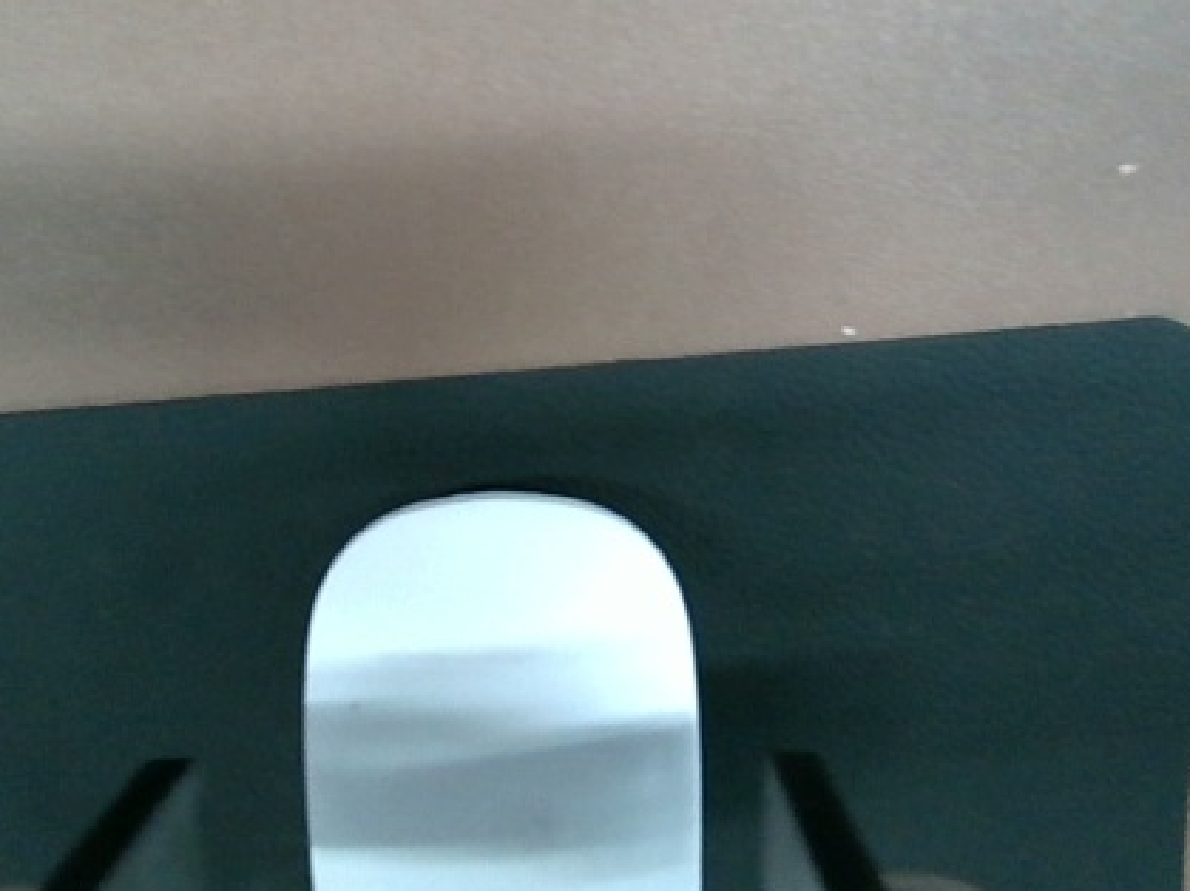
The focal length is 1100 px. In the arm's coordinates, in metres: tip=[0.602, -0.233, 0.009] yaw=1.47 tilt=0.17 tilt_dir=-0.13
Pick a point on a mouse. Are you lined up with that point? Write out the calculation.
Mouse: pixel (501, 679)
Spot straight below the gripper: (487, 788)
Offset right in the image ≈ 0.003 m
Offset up in the image ≈ 0.020 m
Image right, in the arm's axes = (cos(yaw), sin(yaw)) = (cos(1.47), sin(1.47)) = (0.101, 0.995)
Image up, in the arm's axes = (-sin(yaw), cos(yaw)) = (-0.995, 0.101)
Move = offset right · image right + offset up · image up = 0.003 · (0.101, 0.995) + 0.020 · (-0.995, 0.101) = (-0.020, 0.005) m
New position = tip + move = (0.602, -0.233) + (-0.020, 0.005) = (0.582, -0.228) m
Distance to move = √((-0.020)² + 0.005²) = 0.021 m
Lined up (within 0.02 m)? 0.021 ≥ 0.02, so no
